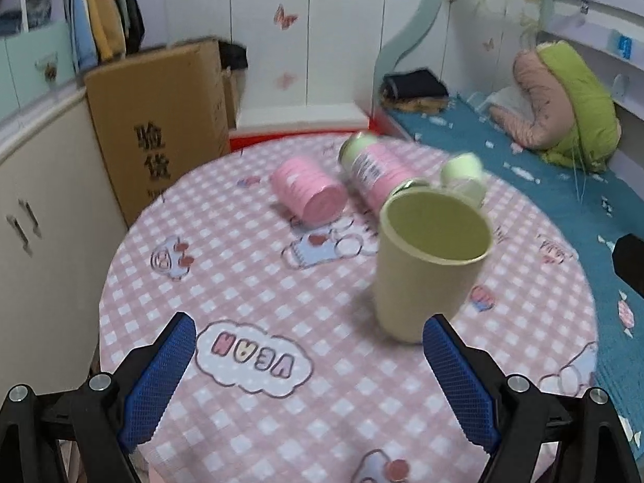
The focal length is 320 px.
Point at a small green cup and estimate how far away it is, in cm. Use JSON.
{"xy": [462, 174], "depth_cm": 35.7}
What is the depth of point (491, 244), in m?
0.178
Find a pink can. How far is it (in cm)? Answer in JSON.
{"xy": [309, 192], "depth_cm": 32.2}
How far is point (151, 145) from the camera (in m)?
0.985
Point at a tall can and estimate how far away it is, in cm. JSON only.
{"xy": [375, 168], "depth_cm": 34.1}
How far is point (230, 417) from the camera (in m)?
0.193
